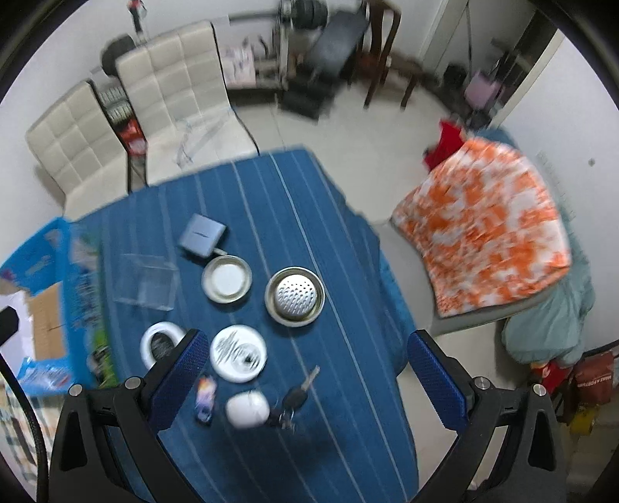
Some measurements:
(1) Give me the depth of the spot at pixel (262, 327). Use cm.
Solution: 30.2 cm
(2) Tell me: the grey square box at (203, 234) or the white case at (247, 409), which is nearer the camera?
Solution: the white case
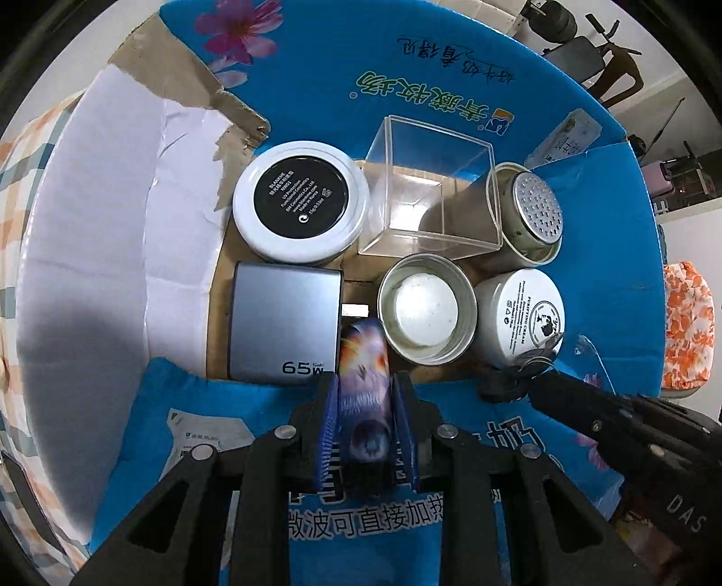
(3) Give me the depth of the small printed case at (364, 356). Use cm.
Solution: 12.2 cm
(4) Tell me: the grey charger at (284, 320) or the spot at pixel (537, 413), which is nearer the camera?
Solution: the grey charger at (284, 320)
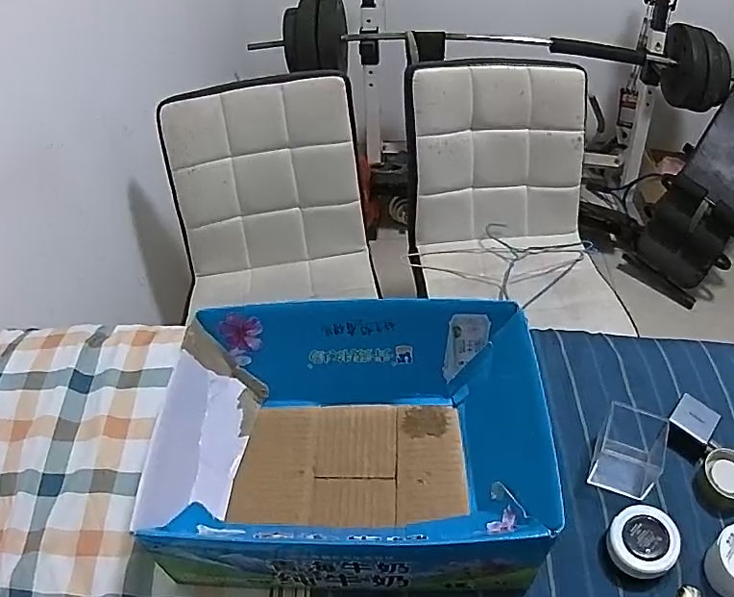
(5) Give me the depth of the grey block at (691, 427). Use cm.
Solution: 53.7 cm
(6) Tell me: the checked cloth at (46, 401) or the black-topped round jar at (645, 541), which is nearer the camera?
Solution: the black-topped round jar
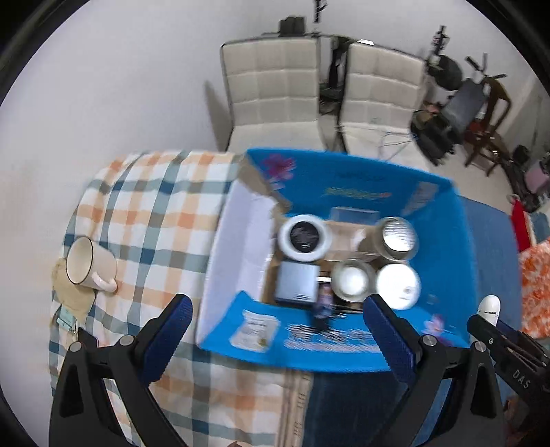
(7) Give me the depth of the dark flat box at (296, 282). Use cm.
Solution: 26.5 cm
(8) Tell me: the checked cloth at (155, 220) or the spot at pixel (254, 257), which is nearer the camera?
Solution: the spot at pixel (254, 257)
